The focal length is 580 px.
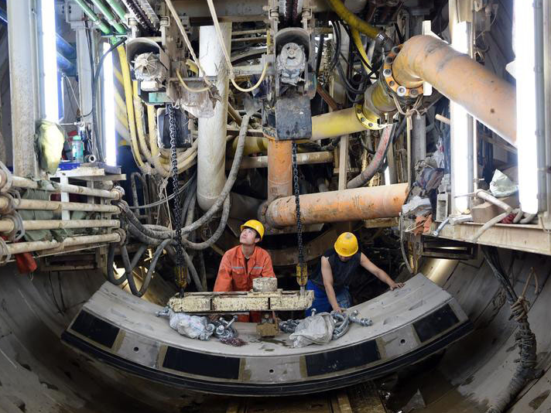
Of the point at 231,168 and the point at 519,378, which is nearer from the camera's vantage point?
the point at 519,378

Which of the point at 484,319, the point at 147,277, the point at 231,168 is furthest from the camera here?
the point at 231,168

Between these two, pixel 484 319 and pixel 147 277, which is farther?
pixel 147 277

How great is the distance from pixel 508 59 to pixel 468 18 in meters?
1.06

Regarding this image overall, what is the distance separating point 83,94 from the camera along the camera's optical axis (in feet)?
17.4

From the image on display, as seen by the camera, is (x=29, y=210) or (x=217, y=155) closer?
(x=29, y=210)

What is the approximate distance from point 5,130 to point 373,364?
13.8 ft

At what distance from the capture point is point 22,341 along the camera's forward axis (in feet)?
14.7

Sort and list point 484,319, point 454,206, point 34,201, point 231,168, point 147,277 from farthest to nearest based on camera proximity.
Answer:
1. point 231,168
2. point 147,277
3. point 484,319
4. point 454,206
5. point 34,201

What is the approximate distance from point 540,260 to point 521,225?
186 cm

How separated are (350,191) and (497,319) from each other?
7.30ft

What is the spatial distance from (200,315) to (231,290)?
1099mm

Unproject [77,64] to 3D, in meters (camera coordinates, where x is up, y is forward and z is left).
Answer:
(1.31, 5.35, 1.82)

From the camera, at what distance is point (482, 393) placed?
407 cm

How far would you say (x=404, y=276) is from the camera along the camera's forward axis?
8616 millimetres

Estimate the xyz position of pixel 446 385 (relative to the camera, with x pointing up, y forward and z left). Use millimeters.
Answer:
(-1463, 4701, -1394)

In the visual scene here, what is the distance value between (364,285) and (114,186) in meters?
5.09

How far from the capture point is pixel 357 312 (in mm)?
5169

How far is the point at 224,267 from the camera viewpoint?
600 cm

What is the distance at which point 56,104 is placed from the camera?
419 centimetres

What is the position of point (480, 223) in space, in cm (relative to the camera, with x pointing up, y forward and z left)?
(-10, 353, -126)

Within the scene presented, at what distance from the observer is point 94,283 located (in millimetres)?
6355

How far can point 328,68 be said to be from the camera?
6654mm
